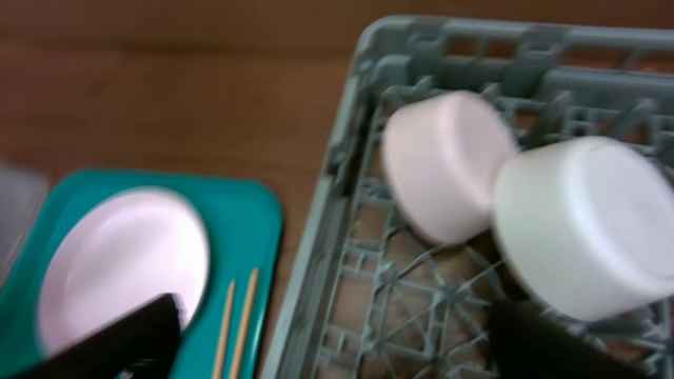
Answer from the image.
To grab the white plate @ (132,253), do I steer left or right?
[A] right [B] left
[B]
Which way is the dish rack @ (390,295) from the fingertips, left or right, and how far?
[A] right 4.9 centimetres [B] left 4.9 centimetres
[A]
After a 40 centimetres push forward along its pointing axis, is the end effector still shy of the white plate @ (132,253)?
[A] Yes [B] No
[B]
gripper pushed 30 centimetres where it points... still short of the dish rack @ (390,295)?
[A] No [B] Yes
[A]
